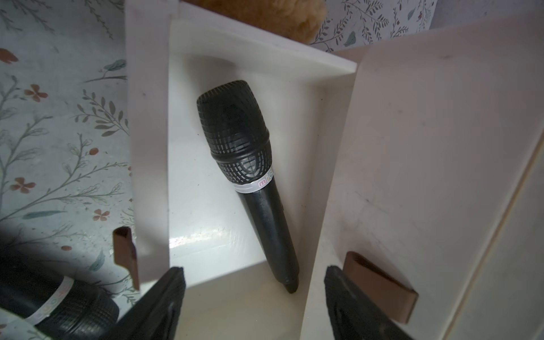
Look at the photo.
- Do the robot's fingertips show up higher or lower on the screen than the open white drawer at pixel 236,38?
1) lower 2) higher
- 1
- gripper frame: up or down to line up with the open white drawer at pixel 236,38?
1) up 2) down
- 1
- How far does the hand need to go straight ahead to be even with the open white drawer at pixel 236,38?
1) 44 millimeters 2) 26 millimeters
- 1
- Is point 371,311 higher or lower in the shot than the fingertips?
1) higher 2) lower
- 2
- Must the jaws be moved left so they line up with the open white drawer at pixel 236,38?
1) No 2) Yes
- 2
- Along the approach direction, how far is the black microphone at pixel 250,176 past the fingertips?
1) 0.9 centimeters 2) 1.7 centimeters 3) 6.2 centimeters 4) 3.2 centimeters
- 3
